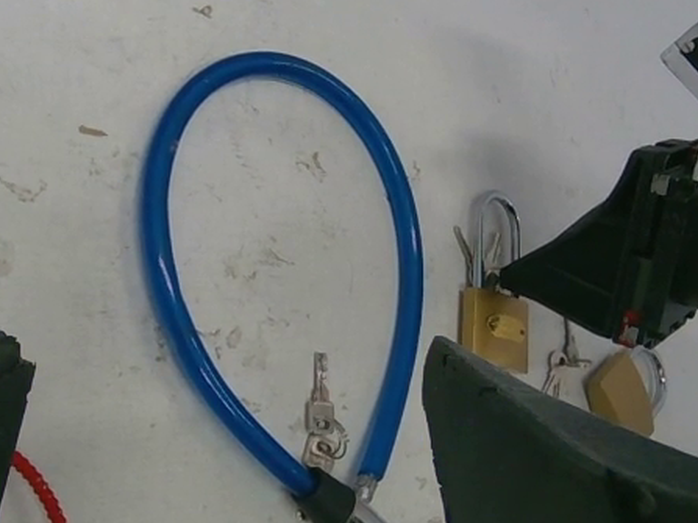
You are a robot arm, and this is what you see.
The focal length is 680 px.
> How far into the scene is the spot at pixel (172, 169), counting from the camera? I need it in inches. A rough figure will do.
12 inches
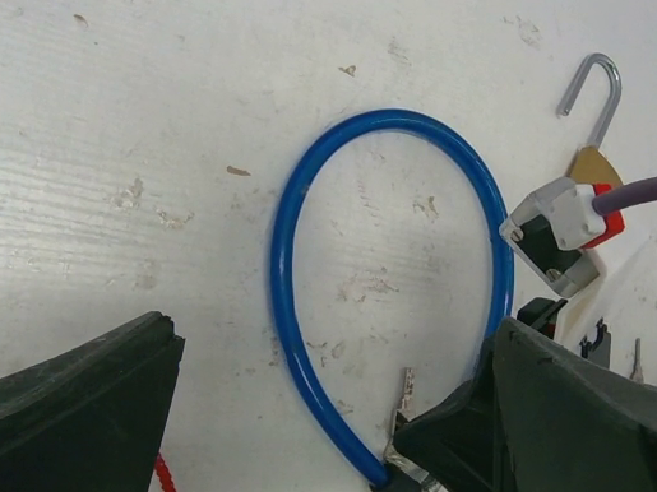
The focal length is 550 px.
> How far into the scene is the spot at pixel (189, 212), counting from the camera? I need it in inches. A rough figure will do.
11 inches
